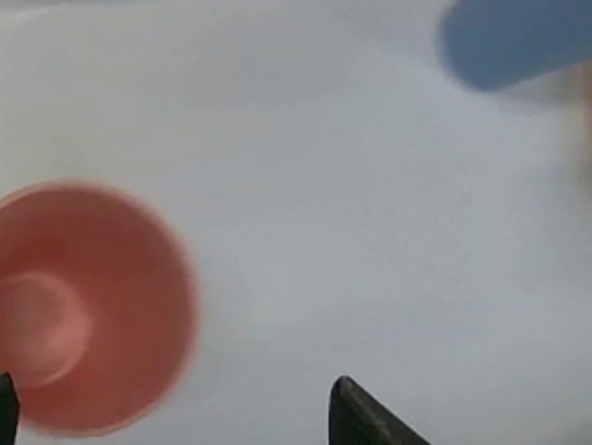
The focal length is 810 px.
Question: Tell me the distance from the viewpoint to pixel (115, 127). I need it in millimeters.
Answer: 410 millimeters

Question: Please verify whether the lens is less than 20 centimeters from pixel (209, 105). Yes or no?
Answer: no

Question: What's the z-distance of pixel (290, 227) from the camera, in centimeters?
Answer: 44.2 centimeters

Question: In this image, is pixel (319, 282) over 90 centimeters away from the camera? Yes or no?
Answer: no

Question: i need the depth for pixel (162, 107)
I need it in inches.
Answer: 16.7 inches

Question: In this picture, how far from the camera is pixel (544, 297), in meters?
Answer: 0.509 meters

